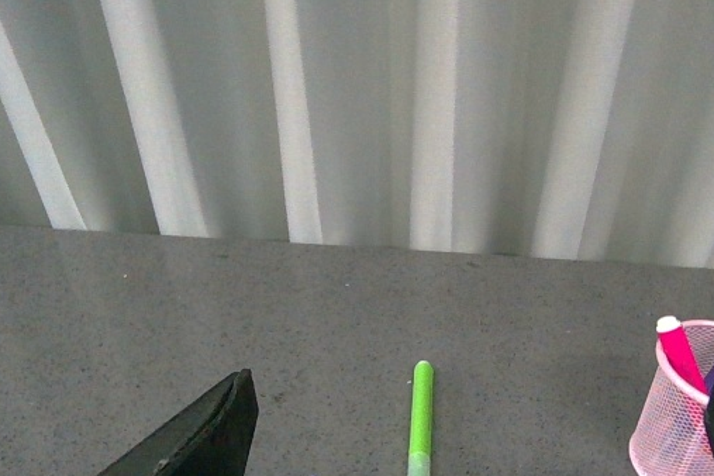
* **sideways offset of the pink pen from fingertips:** 15.5 cm right.
